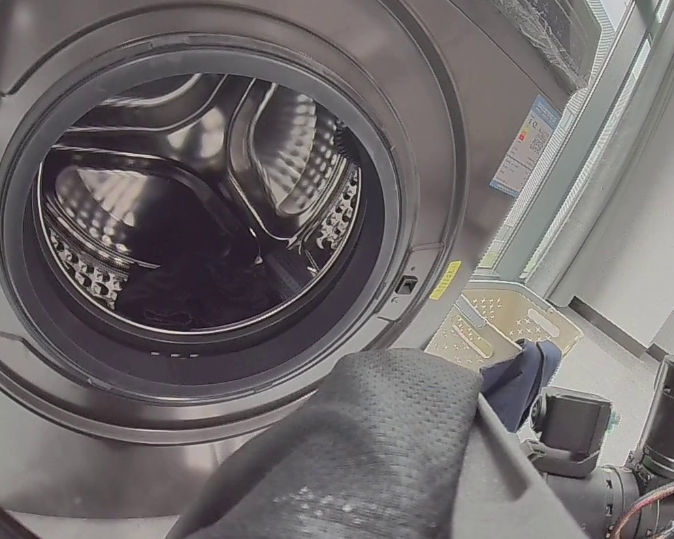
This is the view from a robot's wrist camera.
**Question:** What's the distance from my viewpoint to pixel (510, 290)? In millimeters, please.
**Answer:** Its depth is about 936 mm.

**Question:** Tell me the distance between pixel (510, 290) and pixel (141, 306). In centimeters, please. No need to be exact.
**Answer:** ~89 cm

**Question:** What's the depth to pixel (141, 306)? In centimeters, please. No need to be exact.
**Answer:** The depth is 40 cm.

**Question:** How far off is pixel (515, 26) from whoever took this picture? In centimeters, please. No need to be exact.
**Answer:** It's 22 cm away.

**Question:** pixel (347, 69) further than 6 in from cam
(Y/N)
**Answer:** Y

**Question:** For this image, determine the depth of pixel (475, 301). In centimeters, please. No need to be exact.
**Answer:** 86 cm or so.

